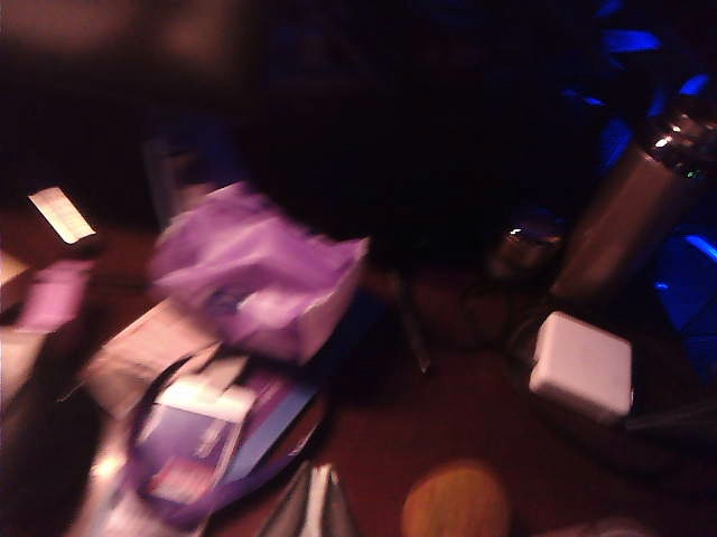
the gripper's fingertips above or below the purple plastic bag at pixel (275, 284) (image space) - below
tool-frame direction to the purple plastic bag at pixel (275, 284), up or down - down
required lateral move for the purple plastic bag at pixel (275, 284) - left
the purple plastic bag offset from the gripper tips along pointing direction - 24.7 centimeters
